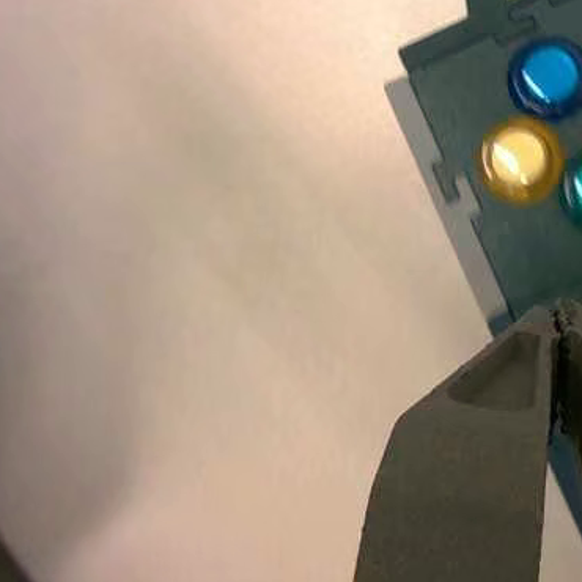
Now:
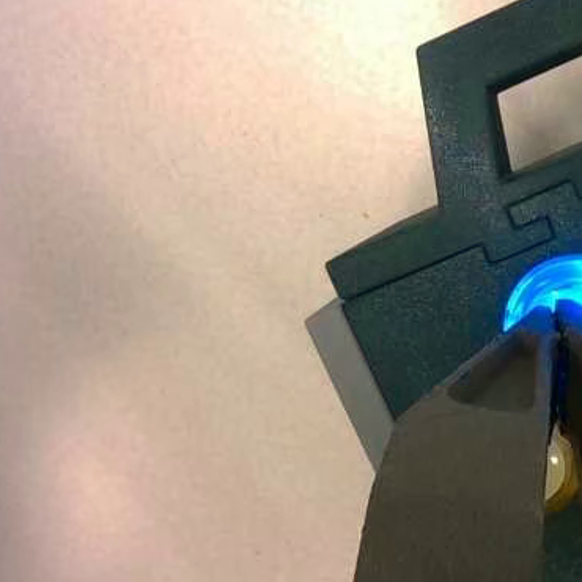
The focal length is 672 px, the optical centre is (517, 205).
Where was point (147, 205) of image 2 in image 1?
[257, 95]
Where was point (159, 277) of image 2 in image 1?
[262, 146]
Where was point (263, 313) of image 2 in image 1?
[336, 169]
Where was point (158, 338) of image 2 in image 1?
[258, 191]
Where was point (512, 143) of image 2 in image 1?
hidden
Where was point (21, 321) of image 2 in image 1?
[160, 182]
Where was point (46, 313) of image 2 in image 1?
[178, 175]
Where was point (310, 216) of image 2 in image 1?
[372, 99]
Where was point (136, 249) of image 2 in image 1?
[247, 126]
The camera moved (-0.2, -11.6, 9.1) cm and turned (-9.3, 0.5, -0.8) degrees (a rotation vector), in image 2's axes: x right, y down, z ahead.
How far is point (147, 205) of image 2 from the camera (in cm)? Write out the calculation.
Match in image 1: (257, 95)
Lens distortion: small
Without the rotation = (257, 95) rotated by (9.3, -0.5, 0.8) degrees = (242, -26)
Disparity in y = -26 - 205 = -231 px
Pixels from centre = -26 - 205 = -231 px
Depth = (focal length · move down - pixels from centre · move ahead) / disparity = (672 · (-11.6) - (-231) · 9.1) / (-231) = (-7795.2 - (-2102.1)) / (-231) = -5693.1 / (-231) = 24.6 cm
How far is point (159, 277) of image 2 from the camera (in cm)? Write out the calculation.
Match in image 1: (262, 146)
Lens distortion: small
Without the rotation = (262, 146) rotated by (9.3, -0.5, 0.8) degrees = (250, 29)
Disparity in y = 29 - 277 = -248 px
Pixels from centre = 29 - 205 = -176 px
Depth = (focal length · move down - pixels from centre · move ahead) / disparity = (672 · (-11.6) - (-176) · 9.1) / (-248) = (-7795.2 - (-1601.6)) / (-248) = -6193.6 / (-248) = 25.0 cm
